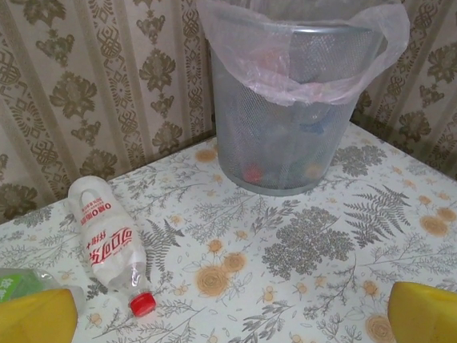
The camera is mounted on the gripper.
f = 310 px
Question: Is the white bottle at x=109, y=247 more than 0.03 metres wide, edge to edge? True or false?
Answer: True

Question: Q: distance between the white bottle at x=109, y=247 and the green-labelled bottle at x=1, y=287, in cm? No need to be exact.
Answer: 12

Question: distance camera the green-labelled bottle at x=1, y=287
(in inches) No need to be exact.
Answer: 14

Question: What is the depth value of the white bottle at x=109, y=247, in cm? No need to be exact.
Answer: 41

